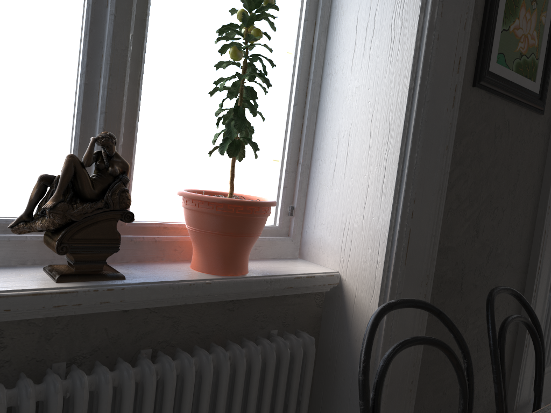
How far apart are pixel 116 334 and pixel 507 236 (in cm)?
143

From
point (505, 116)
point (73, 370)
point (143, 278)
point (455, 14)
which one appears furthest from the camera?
point (505, 116)

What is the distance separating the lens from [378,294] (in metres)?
1.37

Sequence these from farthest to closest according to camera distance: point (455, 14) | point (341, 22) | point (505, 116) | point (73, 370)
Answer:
point (505, 116), point (341, 22), point (455, 14), point (73, 370)

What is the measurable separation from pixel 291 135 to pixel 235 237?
0.50m

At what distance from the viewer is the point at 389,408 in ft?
4.69

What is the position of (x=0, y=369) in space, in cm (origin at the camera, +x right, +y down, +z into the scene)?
(-60, 33, 96)

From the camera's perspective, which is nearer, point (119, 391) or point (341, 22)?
point (119, 391)

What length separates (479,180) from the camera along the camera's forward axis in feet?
5.38

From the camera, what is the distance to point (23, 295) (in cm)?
92

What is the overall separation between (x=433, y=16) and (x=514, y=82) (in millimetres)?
537

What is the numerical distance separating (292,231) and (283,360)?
456 mm

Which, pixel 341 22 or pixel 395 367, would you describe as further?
pixel 341 22

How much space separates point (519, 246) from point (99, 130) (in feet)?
5.24

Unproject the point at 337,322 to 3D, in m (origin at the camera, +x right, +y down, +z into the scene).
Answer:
(0.13, 0.36, 1.49)

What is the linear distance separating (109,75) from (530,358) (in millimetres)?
1980

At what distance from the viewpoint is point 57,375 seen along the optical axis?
3.20 ft

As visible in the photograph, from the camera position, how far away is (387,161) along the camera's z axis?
1.37 m

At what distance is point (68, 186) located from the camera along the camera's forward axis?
1025mm

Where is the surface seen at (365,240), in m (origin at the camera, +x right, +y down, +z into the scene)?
(0.21, 0.10, 1.42)

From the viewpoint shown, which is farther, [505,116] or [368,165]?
[505,116]

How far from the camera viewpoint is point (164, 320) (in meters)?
1.18

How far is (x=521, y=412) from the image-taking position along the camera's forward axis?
2014mm
